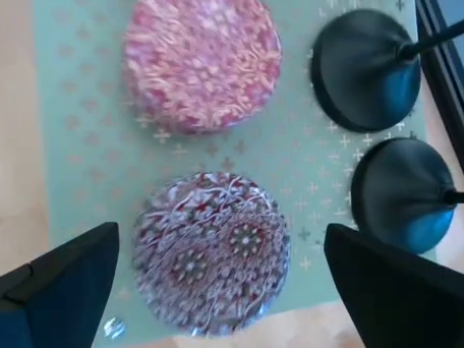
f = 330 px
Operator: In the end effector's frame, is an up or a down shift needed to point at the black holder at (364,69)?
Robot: Shift up.
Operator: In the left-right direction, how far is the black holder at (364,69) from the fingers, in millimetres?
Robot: Estimate: 74 mm to the right.
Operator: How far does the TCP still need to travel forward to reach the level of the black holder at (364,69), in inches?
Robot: It's 3.0 in.
